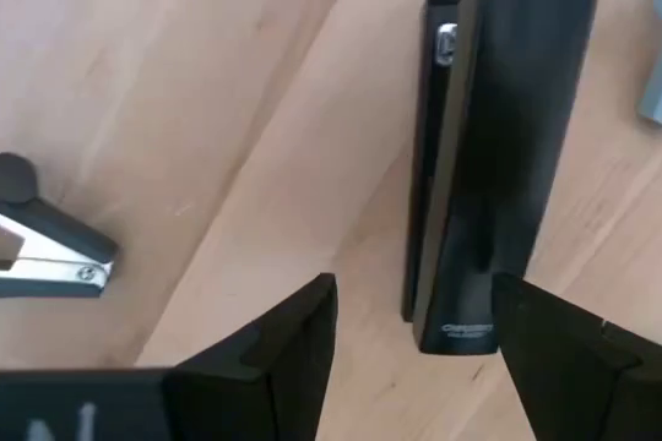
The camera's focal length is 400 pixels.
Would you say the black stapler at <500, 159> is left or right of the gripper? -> right
